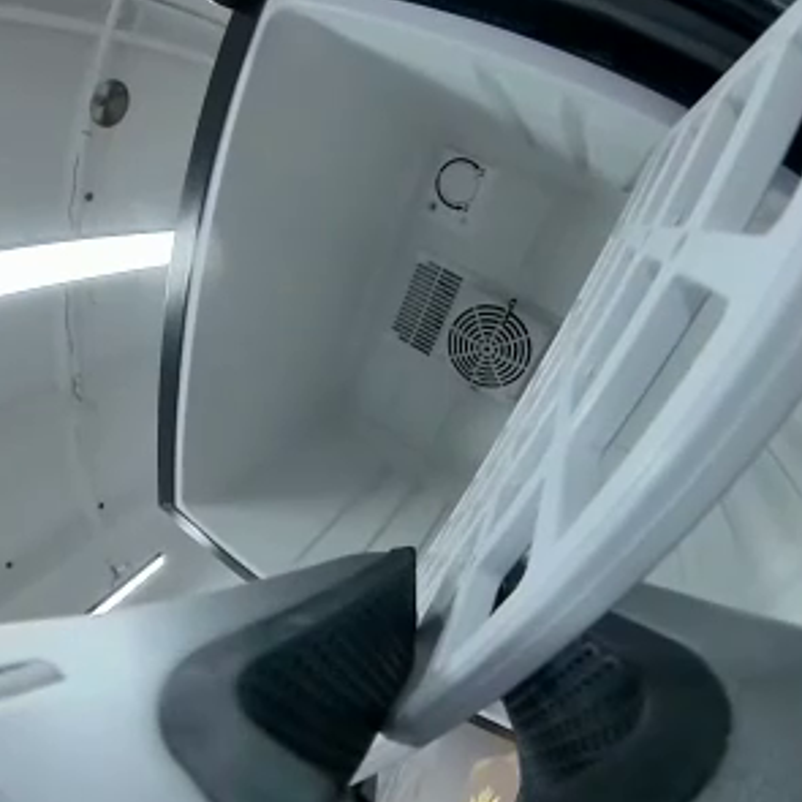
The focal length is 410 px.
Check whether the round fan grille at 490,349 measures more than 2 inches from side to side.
Yes
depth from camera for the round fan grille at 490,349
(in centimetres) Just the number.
37.9
